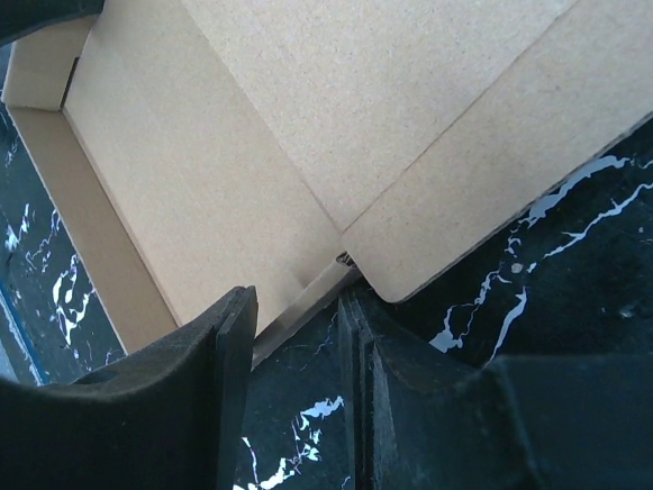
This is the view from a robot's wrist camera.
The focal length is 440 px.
pixel (469,364) depth estimate	134mm
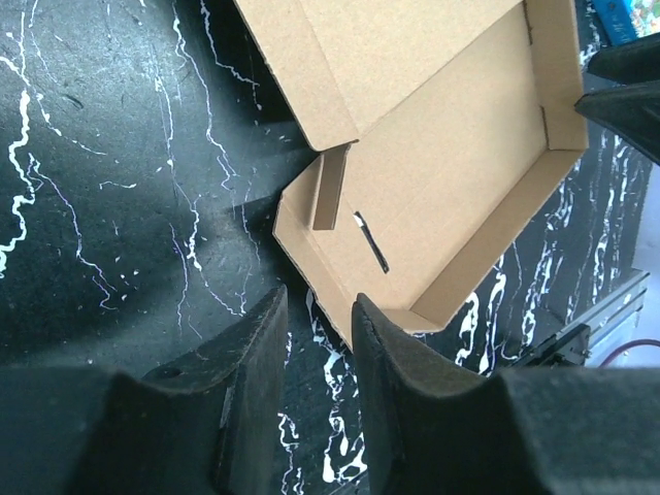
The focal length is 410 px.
pixel (227,426) depth estimate	60mm
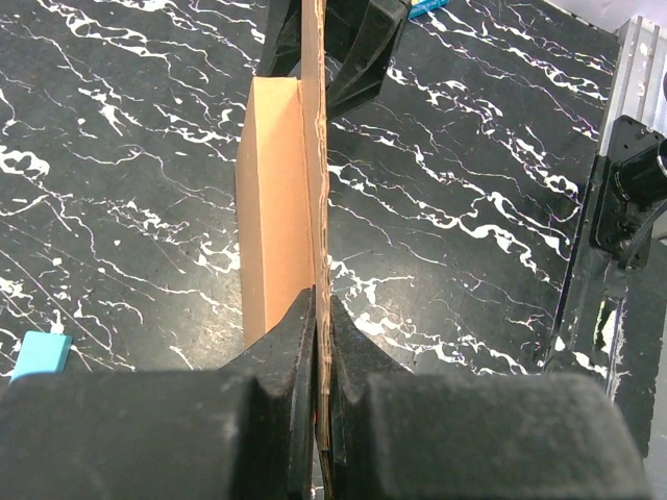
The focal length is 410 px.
pixel (315,313) depth estimate	123mm
